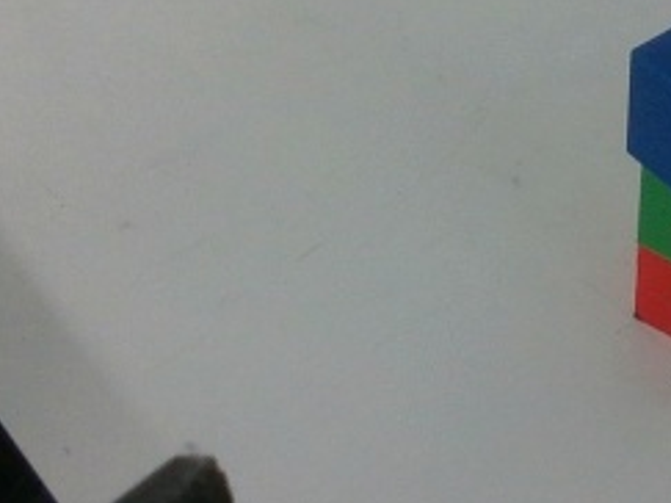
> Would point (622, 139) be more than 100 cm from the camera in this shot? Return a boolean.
false
